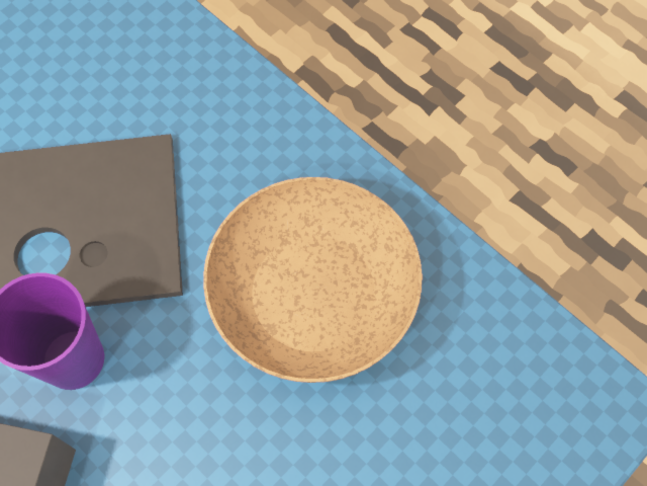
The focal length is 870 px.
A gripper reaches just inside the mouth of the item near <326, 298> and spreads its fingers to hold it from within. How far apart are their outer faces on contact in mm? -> 181
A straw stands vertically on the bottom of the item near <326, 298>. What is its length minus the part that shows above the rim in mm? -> 45
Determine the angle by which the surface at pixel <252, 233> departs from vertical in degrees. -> 45
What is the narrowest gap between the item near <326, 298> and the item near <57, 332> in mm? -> 93
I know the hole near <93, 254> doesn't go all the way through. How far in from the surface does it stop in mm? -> 4
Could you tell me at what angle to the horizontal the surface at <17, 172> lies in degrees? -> 0
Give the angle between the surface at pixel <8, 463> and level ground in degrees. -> 0
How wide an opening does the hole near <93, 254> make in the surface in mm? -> 26
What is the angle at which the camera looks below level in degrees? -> 67
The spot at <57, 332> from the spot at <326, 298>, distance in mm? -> 238
